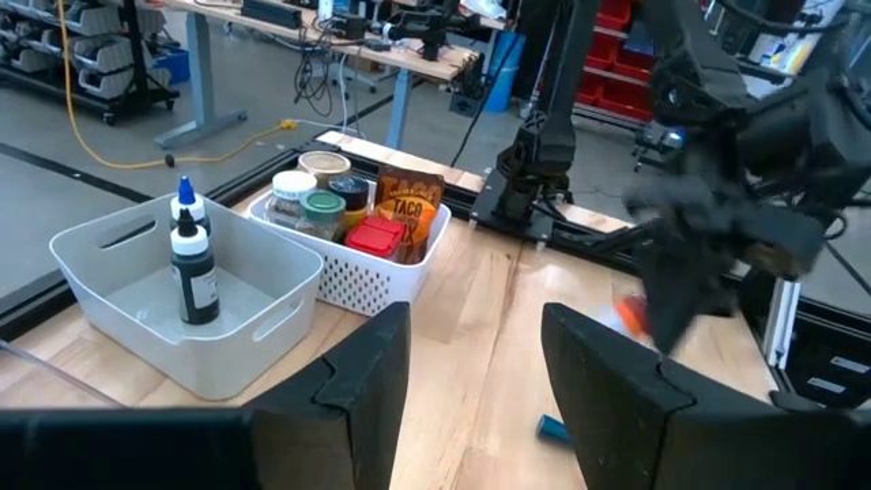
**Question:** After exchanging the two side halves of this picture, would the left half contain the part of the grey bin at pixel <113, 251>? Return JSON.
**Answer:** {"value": "no"}

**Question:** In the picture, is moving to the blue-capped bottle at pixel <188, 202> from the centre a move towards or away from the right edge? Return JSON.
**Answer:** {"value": "away from"}

